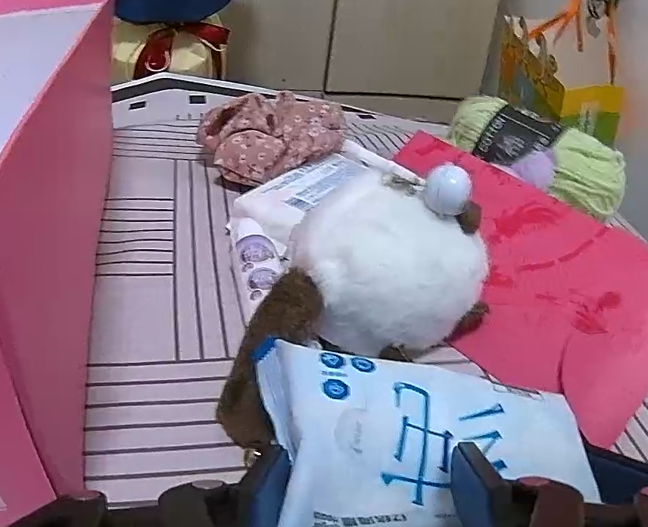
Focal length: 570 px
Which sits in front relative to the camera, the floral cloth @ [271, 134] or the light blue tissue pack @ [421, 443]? the light blue tissue pack
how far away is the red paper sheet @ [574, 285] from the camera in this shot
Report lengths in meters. 0.235 meters
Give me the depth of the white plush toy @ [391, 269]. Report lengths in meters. 0.201 meters
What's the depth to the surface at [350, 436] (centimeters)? 15.2 centimeters
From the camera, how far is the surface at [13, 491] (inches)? 5.0 inches
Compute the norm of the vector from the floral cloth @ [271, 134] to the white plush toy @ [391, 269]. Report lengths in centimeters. 19.3 centimeters
